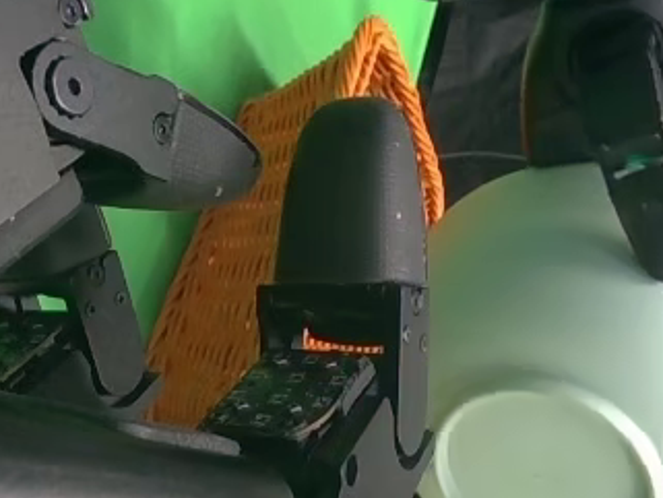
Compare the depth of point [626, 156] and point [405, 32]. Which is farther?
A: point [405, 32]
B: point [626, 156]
A
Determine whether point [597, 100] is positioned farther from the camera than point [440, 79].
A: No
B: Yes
A
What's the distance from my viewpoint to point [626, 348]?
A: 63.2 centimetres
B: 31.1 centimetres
B
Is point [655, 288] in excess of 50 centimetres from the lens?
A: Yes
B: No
B
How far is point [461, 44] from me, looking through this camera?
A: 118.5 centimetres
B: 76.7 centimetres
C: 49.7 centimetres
A
